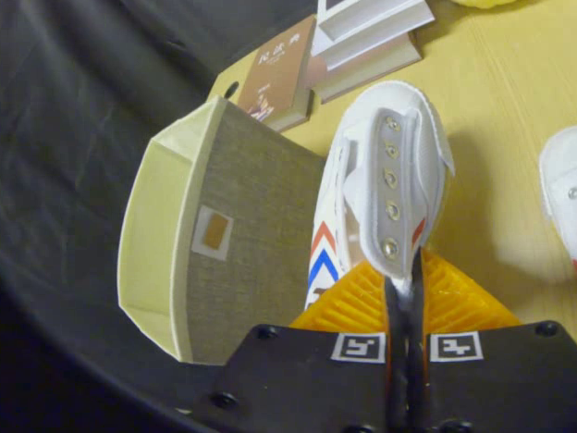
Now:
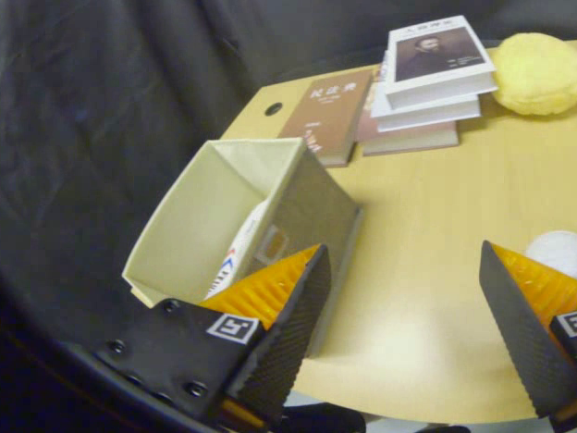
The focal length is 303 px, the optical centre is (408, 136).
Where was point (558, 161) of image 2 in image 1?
[545, 48]
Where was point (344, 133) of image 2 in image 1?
[294, 85]
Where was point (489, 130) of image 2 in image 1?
[454, 35]
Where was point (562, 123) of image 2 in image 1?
[535, 8]
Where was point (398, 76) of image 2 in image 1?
[330, 3]
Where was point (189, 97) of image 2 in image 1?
[152, 108]
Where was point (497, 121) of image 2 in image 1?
[459, 23]
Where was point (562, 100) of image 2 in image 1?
out of view
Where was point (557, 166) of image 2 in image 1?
[544, 53]
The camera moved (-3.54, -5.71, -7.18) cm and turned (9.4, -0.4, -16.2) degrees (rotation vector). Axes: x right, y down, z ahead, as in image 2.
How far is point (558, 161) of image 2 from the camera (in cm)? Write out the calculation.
Same point in image 1: (545, 48)
Lens distortion: too large to triangulate
Depth by eye ~ 39.6 cm
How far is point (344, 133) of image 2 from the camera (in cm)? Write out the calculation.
Same point in image 1: (294, 85)
Lens distortion: too large to triangulate
Depth by eye ~ 51.7 cm
